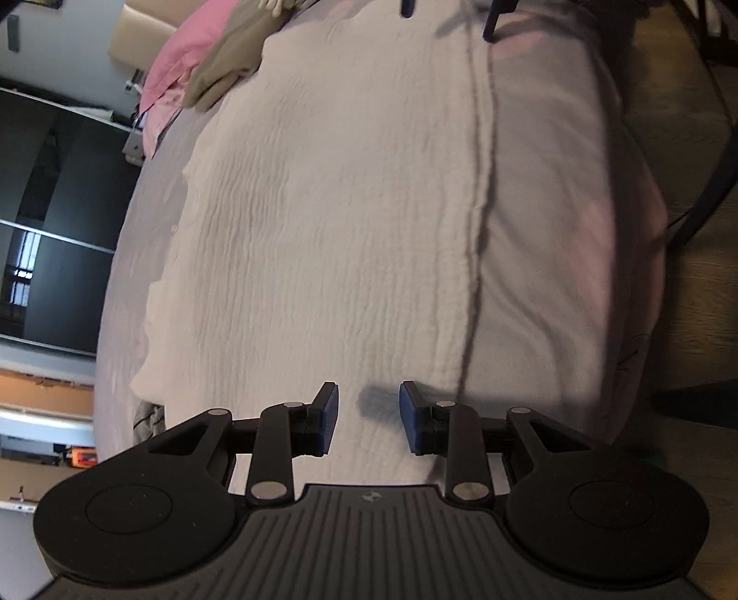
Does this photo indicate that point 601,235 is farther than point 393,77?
No

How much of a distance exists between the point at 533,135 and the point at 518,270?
64 mm

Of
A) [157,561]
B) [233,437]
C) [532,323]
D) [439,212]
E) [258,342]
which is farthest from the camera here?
[258,342]

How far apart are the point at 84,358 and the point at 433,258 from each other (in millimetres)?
2629

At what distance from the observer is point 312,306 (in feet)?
0.629

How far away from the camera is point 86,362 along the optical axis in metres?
1.774

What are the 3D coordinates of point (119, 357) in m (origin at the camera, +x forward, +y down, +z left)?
(0.660, 0.114, 0.601)

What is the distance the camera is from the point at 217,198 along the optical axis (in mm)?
323

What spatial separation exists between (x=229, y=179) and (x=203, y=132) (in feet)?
0.964

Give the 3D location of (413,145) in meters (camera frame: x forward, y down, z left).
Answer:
(0.169, -0.087, -0.023)

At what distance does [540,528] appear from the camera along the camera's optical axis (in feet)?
0.151

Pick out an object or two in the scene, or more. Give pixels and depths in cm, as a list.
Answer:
- white crinkle-textured garment (350, 221): 18.6 cm

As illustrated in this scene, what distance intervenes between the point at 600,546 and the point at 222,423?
0.094 metres

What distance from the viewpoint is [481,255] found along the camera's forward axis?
135mm

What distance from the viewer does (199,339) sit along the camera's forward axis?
280 millimetres

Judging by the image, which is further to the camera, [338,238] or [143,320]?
[143,320]

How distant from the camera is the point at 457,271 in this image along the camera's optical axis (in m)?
0.139

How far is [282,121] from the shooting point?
282 mm
